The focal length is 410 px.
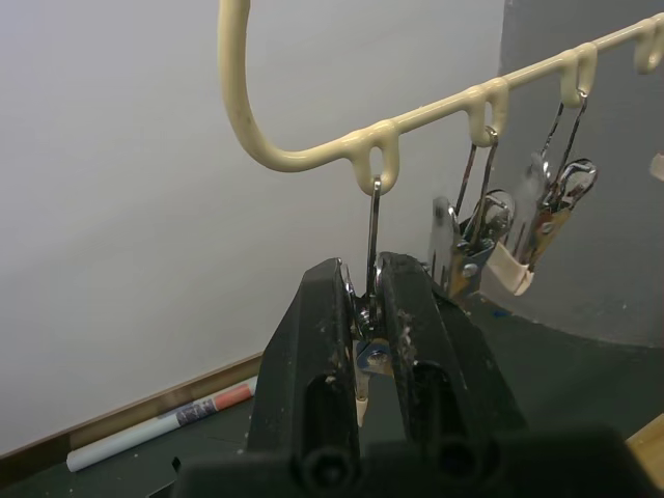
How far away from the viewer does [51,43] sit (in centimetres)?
50.0

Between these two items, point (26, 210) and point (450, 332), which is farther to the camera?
point (26, 210)

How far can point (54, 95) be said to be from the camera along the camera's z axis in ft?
1.724

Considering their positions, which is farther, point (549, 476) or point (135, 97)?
point (135, 97)

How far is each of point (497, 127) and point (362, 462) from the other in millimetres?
136

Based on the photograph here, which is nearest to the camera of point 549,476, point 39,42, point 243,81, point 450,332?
point 549,476

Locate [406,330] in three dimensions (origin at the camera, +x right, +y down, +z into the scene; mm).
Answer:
(12, 14, 71)

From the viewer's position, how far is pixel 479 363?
69 millimetres

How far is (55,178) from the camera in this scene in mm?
568

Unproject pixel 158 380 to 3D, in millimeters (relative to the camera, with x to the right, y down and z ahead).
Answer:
(-339, 252, 806)

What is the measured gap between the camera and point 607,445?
0.049 meters

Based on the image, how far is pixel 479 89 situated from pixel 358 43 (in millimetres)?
588

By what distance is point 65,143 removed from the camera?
55.3 centimetres

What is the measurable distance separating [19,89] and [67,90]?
0.169ft

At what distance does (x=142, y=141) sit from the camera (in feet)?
1.937

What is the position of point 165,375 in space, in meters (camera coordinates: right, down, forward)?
(-0.325, 0.242, 0.806)

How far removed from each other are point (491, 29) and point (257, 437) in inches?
32.90

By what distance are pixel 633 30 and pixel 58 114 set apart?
0.614m

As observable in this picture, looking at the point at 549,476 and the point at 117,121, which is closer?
the point at 549,476

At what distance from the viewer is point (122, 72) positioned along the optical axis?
0.544 meters

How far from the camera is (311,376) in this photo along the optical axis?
0.216 feet

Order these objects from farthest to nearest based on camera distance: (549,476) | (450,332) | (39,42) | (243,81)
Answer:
(39,42)
(243,81)
(450,332)
(549,476)

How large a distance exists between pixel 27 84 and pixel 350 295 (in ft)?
1.978
